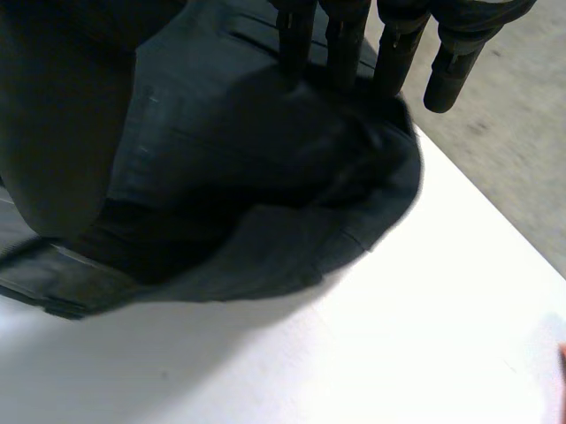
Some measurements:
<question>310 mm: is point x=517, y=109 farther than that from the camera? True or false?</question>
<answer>True.</answer>
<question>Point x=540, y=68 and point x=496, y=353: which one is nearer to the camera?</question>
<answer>Comparing how far point x=540, y=68 and point x=496, y=353 are from the camera, the nearer is point x=496, y=353.</answer>
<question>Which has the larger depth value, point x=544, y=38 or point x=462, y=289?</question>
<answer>Of point x=544, y=38 and point x=462, y=289, the more distant from the viewpoint is point x=544, y=38.</answer>
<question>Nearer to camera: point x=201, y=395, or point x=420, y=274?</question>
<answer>In the depth comparison of point x=201, y=395 and point x=420, y=274, the closer one is point x=201, y=395.</answer>
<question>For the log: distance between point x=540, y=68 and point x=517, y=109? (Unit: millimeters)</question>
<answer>The straight-line distance between point x=540, y=68 and point x=517, y=109 is 65 mm.</answer>
